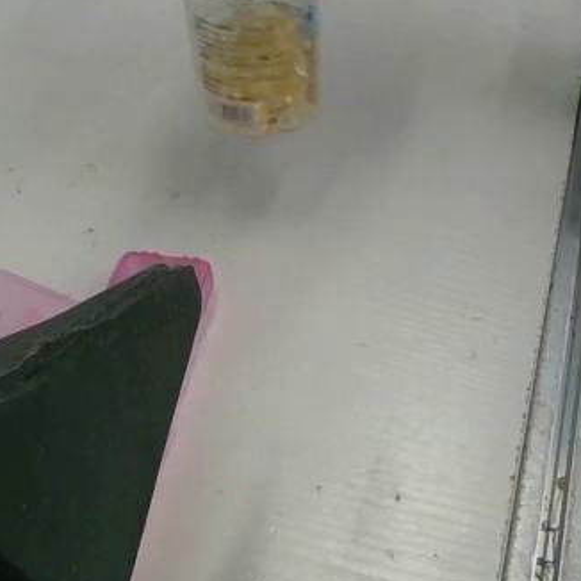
**tool tip to the small bottle at 253,20, distance please
Options: 28.4 cm | 59.1 cm | 13.6 cm**
13.6 cm

